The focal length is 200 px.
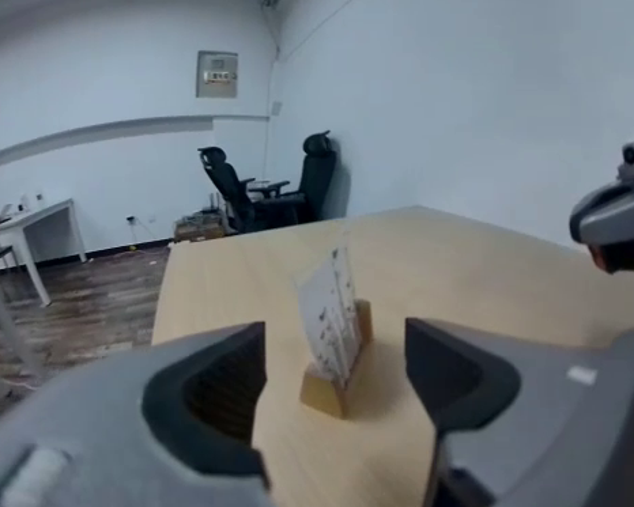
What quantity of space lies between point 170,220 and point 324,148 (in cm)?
191.7

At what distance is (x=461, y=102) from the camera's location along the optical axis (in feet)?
1.836

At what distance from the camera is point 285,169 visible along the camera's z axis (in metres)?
2.034

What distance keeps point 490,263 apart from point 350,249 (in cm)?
32.8

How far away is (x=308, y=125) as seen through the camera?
1508 millimetres

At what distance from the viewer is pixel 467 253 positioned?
0.427 m

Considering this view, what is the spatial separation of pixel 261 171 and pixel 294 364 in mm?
2361

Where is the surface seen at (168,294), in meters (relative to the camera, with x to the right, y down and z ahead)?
(-0.244, 0.073, 0.302)

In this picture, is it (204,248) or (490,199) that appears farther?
(490,199)

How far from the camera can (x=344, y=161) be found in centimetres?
126.2

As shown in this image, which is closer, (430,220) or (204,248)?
(204,248)

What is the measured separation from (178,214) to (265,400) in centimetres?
247.9

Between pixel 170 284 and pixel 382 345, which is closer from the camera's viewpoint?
pixel 382 345

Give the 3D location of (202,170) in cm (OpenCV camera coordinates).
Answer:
(-128.8, -88.2, 199.1)

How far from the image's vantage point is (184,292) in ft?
1.013

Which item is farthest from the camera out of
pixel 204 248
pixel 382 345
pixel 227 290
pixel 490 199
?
pixel 490 199

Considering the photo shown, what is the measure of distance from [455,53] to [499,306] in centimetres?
94.8

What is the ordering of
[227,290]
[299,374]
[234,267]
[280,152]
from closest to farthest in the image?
[299,374] → [227,290] → [234,267] → [280,152]

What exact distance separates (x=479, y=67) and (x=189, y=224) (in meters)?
2.476

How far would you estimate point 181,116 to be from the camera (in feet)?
5.147

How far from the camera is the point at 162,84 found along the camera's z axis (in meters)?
1.325

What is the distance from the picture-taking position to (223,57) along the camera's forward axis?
1453mm

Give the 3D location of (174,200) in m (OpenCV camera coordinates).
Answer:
(-1.582, -0.540, 1.976)
